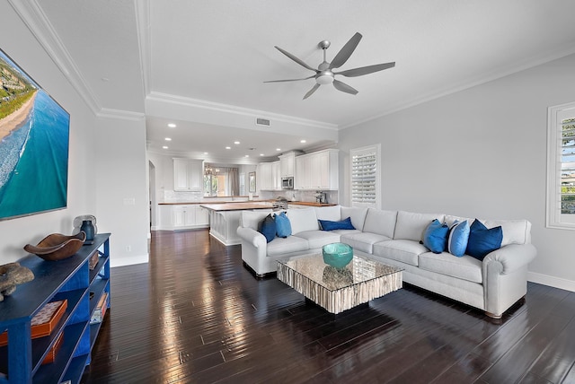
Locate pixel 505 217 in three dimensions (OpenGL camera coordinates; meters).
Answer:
(3.16, -0.37, -3.46)

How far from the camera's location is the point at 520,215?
3.32 metres

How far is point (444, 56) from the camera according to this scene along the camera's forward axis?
311 centimetres

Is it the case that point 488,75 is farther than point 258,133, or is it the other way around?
point 258,133

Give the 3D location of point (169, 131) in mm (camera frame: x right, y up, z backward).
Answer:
(-2607, 1338, -5266)

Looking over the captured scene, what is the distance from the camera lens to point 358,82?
12.6 ft

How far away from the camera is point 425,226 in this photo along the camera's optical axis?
3480 millimetres

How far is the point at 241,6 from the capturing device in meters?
2.19

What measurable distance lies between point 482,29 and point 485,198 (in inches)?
92.5

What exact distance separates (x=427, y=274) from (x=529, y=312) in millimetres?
949

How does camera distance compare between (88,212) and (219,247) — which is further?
(219,247)

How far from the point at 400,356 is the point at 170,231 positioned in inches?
290

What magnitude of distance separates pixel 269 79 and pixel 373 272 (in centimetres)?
302

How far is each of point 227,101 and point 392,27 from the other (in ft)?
9.75

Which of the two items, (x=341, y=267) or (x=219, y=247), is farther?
(x=219, y=247)

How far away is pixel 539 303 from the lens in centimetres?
265

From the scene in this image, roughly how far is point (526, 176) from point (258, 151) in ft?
21.3

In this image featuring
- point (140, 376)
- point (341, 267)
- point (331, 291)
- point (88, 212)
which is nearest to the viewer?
point (140, 376)

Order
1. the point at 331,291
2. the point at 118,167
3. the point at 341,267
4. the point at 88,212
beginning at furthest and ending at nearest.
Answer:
the point at 118,167, the point at 88,212, the point at 341,267, the point at 331,291

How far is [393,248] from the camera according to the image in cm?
326

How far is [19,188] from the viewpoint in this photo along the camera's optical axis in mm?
1542

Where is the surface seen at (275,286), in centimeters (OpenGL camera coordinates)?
(-16, -125, -314)

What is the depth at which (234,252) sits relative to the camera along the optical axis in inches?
191
